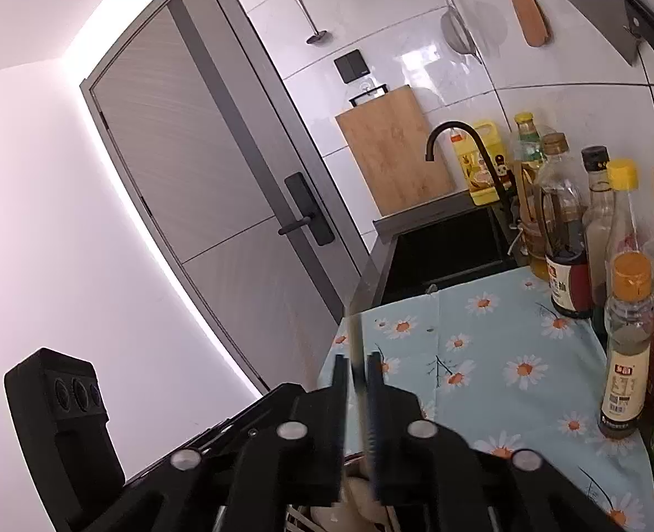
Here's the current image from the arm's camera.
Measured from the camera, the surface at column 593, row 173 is twenty-seven centimetres away.
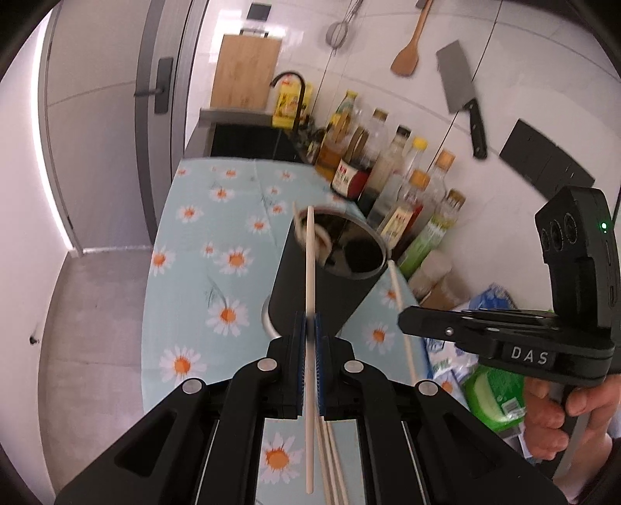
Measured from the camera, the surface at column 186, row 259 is thirty-six centimetres away.
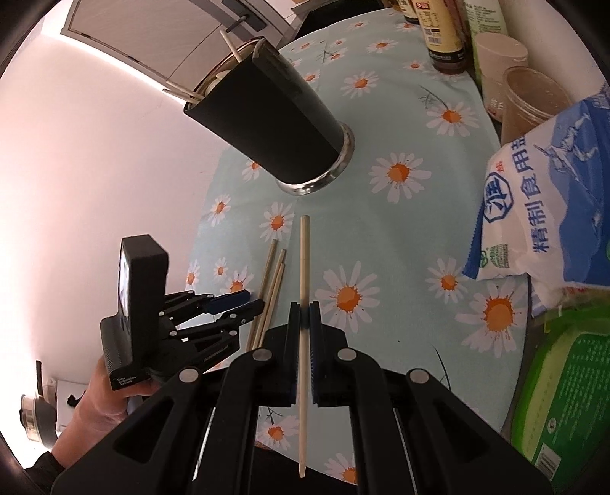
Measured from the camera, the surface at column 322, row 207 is twenty-six centimetres away.
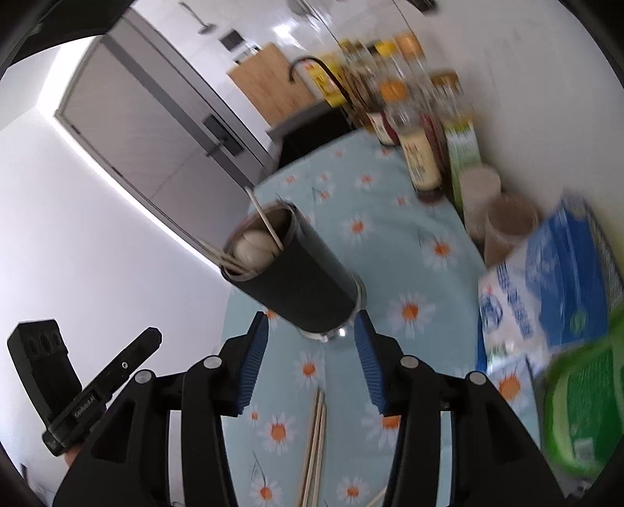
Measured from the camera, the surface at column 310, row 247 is twenty-four centimetres away.
